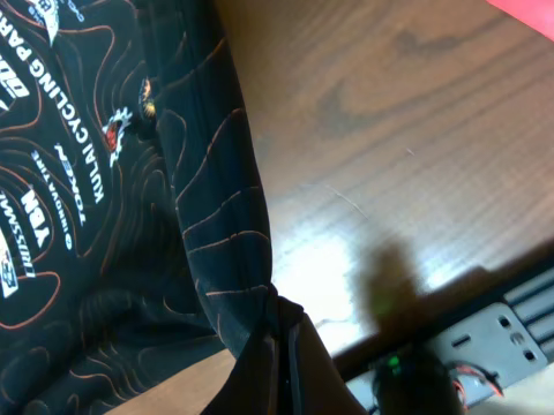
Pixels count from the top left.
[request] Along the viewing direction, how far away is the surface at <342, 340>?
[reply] The depth is 34.1 cm.
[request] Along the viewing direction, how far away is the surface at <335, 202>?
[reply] The depth is 30.7 cm.
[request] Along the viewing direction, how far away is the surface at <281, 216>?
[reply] The depth is 31.9 cm.
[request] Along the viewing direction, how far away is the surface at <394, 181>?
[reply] The depth is 29.5 cm.
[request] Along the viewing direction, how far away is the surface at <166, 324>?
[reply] The depth is 30.6 cm.
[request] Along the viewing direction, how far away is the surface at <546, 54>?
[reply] The depth is 25.4 cm.
